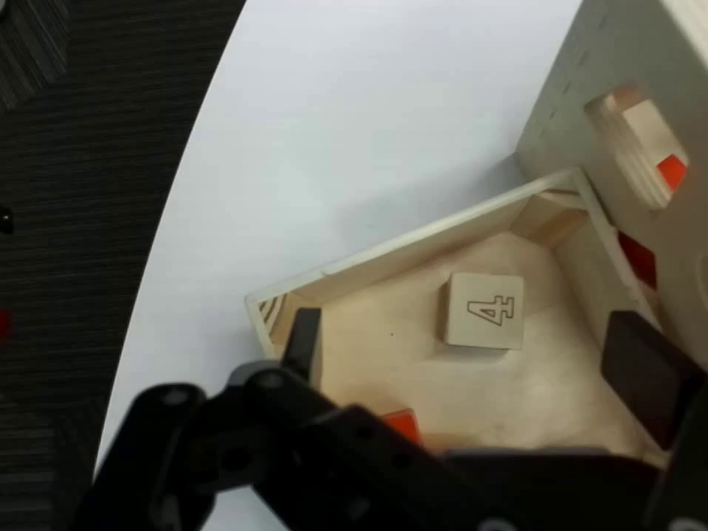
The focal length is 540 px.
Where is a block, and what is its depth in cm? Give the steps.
Pixel: (484, 296)
Endpoints: (447, 308), (522, 313)
Span in pixels = √((522 − 447)² + (313 − 308)²) = 75 px
Physical span ≈ 3.2 cm
Distance = focal length × physical span / span in pixels = 540 × 3.2 / 75 = 23.0 cm
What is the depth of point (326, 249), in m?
0.270
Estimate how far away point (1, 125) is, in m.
1.143
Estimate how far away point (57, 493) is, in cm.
102.2
